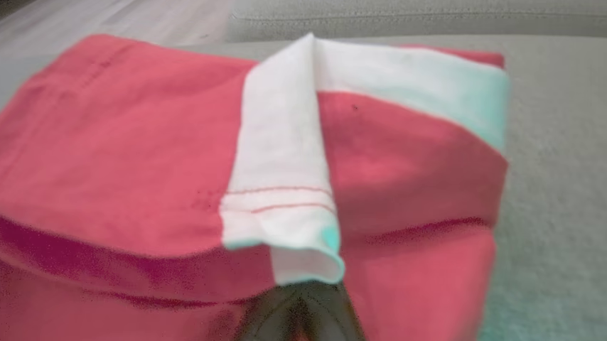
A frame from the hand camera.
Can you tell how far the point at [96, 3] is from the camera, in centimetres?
Depth: 179.1 cm.
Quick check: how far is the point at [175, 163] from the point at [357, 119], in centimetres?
About 5.0 cm, straight-line.
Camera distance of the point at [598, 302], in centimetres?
About 9.6 cm from the camera.
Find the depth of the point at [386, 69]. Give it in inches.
It's about 4.0 in away.
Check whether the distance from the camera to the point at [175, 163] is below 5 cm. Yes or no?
No
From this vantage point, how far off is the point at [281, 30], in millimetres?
Somewhere near 439 mm.
